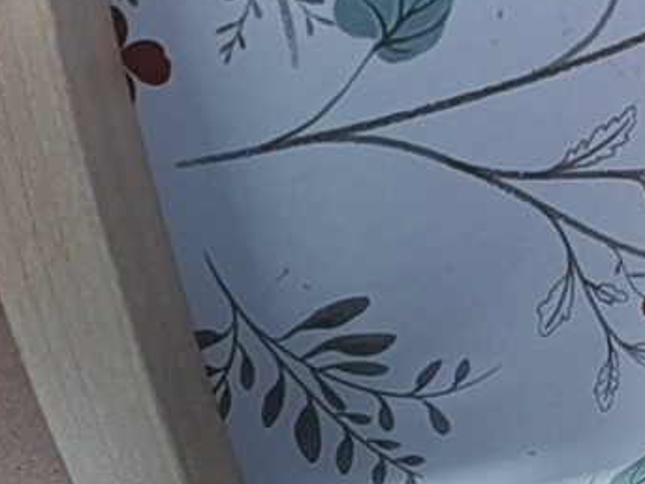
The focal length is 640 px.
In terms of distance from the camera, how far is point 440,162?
99 mm

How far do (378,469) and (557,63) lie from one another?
76mm

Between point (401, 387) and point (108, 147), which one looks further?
point (401, 387)

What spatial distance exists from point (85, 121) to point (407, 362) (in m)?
0.064

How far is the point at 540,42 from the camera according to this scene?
9.5 cm

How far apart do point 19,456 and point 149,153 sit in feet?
0.170

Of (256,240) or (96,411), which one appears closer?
(96,411)

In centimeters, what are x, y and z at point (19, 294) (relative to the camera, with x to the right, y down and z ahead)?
(-4.0, 0.6, 7.8)

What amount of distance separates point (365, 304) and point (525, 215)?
30 millimetres

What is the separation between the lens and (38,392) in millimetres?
81

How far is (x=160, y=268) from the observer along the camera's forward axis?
9.4 centimetres

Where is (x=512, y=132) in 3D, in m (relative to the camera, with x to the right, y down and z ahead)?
(0.030, -0.018, 0.098)

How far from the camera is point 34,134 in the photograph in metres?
0.074

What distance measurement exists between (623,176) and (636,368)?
3.5 cm

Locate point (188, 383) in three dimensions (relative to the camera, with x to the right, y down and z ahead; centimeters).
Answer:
(-2.1, 2.1, 9.5)

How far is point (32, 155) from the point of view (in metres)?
0.074

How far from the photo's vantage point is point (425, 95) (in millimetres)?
97

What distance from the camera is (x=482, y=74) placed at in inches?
3.79

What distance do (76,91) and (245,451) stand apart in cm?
6.8

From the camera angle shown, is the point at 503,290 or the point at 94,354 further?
the point at 503,290

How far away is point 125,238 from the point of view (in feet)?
0.269
